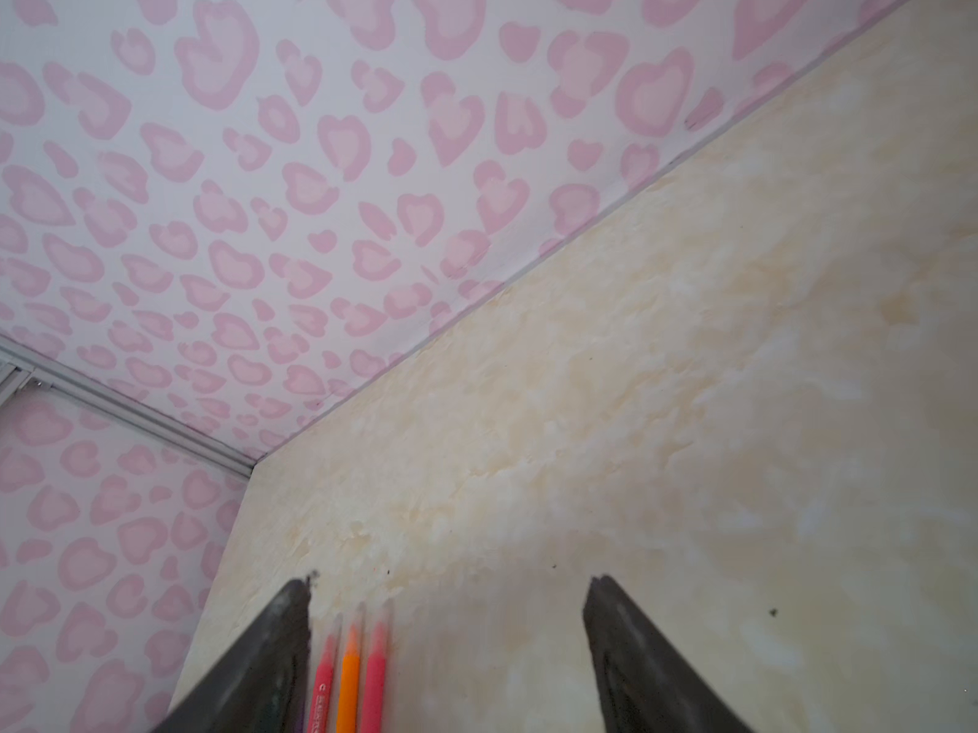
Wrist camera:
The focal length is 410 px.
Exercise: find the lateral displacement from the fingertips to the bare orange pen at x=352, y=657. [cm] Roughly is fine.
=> 8 left
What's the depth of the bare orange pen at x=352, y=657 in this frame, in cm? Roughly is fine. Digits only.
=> 37
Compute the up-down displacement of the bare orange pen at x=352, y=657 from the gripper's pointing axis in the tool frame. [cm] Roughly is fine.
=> 30 down
